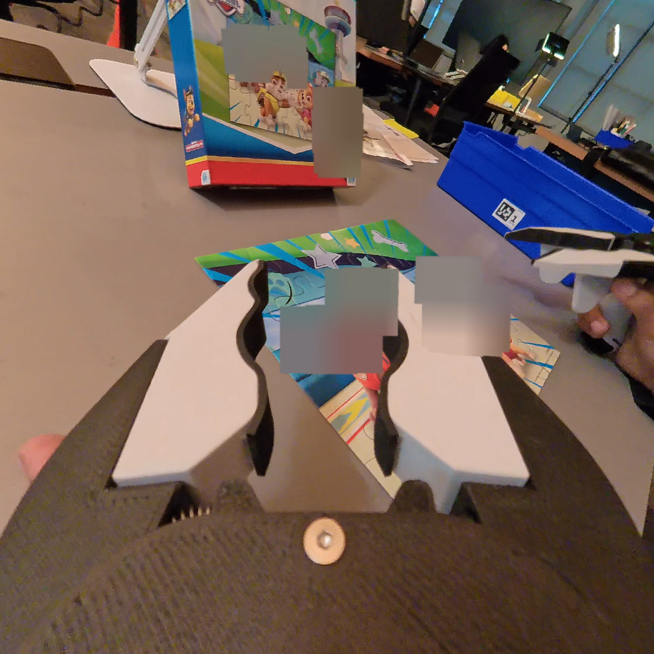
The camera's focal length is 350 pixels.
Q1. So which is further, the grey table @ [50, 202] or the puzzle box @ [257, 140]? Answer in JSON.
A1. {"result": "puzzle box"}

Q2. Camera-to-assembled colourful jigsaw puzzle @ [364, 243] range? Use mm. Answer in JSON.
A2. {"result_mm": 354}

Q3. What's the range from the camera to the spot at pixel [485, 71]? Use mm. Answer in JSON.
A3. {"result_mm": 1984}

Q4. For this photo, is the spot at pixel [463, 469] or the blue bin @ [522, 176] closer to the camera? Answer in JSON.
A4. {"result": "spot at pixel [463, 469]"}

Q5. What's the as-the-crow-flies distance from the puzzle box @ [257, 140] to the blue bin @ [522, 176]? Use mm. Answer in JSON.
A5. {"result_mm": 392}

